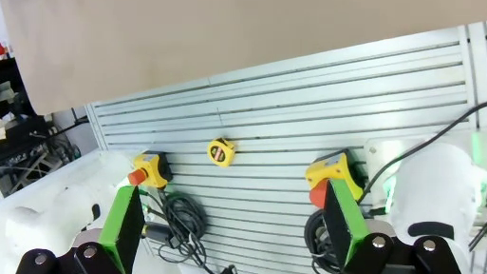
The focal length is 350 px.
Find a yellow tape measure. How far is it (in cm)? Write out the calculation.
Pixel: (220, 150)
Edges: (208, 145), (233, 158)
Apparent span = √((233 − 208)² + (158 − 145)²) = 28 px
Actual span ≈ 6.1 cm
Depth = focal length × actual span ÷ apparent span = 350 × 6.1 ÷ 28 = 76.2 cm
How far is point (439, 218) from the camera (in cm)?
34.5
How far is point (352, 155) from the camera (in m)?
0.574
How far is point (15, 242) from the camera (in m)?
0.691
